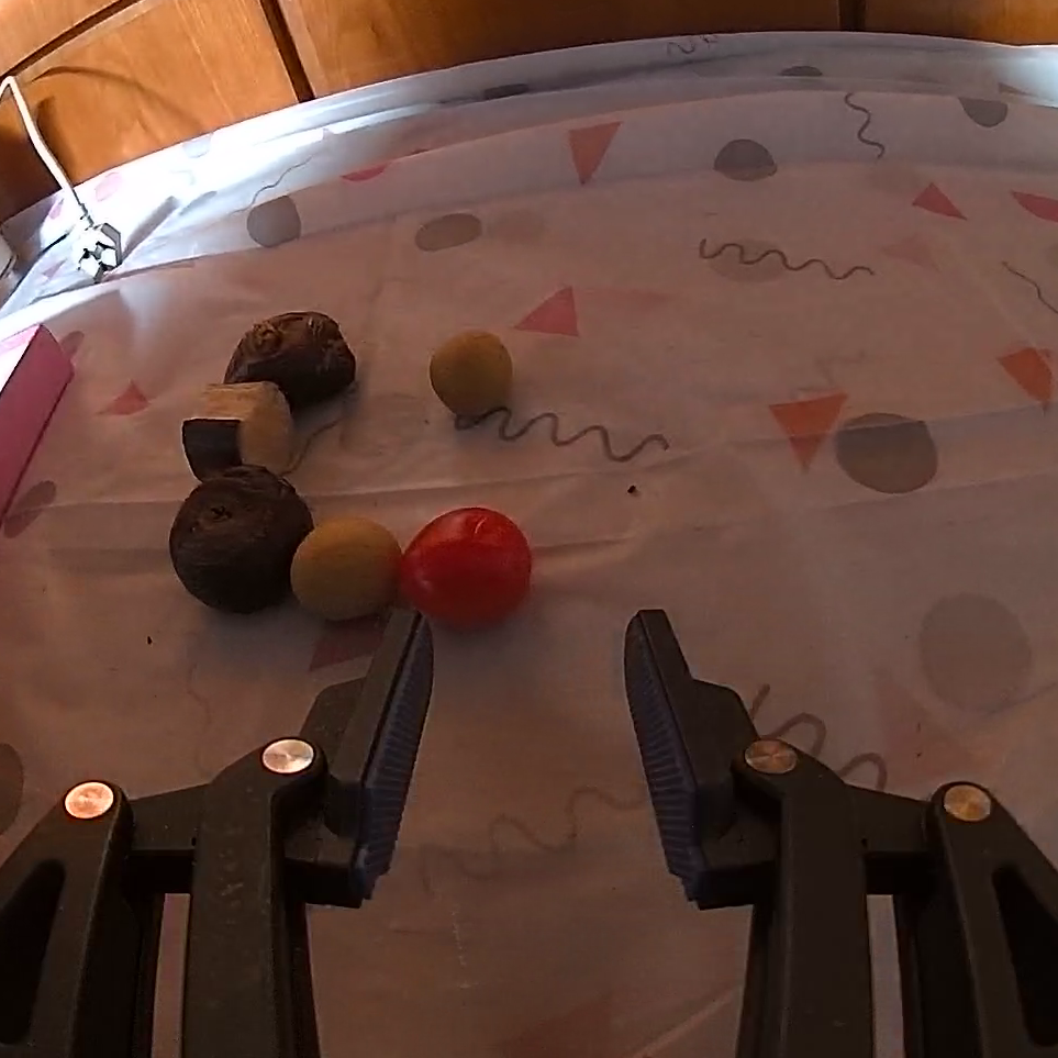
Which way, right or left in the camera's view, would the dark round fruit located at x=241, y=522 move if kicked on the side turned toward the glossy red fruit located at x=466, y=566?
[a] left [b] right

[a] left

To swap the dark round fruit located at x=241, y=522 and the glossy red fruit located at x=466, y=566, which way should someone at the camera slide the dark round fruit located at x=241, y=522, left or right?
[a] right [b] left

[a] right

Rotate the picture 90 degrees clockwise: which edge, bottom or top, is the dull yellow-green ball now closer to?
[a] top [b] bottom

[a] top

